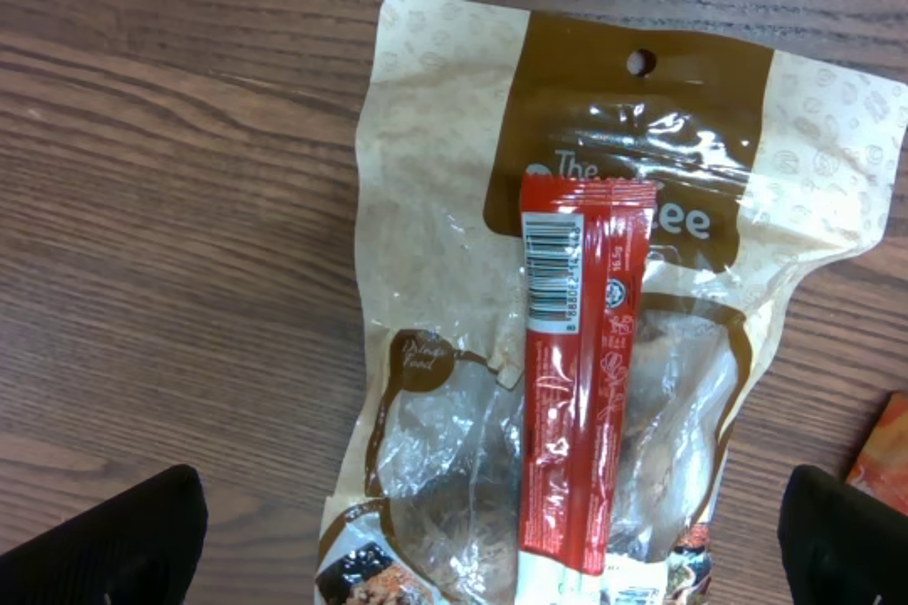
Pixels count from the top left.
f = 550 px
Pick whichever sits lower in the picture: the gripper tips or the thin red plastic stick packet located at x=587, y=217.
The gripper tips

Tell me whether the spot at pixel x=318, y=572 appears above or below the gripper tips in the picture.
Below

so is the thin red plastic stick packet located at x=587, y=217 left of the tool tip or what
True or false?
False

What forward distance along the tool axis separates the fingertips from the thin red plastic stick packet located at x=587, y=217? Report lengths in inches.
2.5

